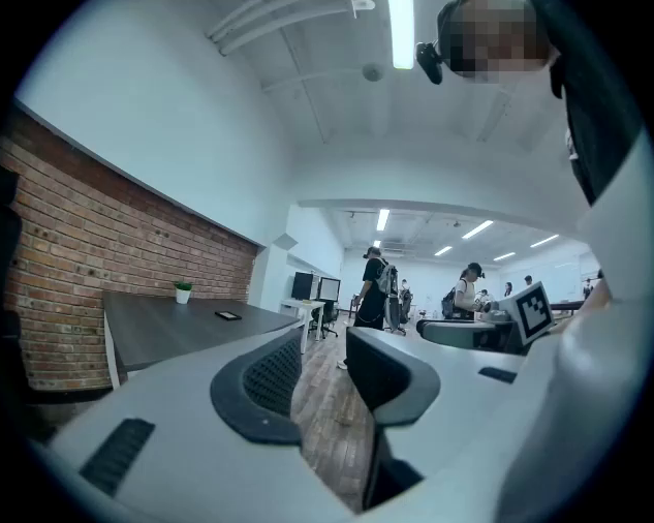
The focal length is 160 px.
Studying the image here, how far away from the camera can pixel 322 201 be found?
1.954 metres

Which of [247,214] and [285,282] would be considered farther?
[285,282]

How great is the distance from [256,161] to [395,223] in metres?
3.795

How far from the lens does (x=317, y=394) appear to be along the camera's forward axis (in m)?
1.299

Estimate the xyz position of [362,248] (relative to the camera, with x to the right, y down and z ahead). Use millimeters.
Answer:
(1226, -450, 5350)

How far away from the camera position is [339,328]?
12.983 feet

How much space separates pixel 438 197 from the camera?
1553 millimetres

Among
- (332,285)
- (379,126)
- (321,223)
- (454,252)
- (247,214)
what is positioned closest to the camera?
(247,214)

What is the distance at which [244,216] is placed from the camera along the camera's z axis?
141.7cm

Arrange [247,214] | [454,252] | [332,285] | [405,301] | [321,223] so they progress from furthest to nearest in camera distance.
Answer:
[454,252] > [405,301] > [321,223] > [332,285] > [247,214]

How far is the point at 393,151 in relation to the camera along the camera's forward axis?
1777mm

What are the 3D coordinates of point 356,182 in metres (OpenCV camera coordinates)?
(0.382, -1.003, 1.825)

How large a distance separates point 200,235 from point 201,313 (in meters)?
0.696

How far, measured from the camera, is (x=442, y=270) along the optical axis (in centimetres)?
465.0

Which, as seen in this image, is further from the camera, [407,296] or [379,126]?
[407,296]

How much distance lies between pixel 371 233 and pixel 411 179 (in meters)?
3.311

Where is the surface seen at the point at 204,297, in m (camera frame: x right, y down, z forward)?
(-1.108, 0.331, 1.178)

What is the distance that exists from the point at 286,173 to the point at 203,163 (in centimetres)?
131.5

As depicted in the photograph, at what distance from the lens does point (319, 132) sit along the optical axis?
185.1cm

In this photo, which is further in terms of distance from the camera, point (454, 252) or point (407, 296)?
point (454, 252)

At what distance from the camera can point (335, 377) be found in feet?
5.432

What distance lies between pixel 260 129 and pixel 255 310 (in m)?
1.916

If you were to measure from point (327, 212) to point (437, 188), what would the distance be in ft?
9.057
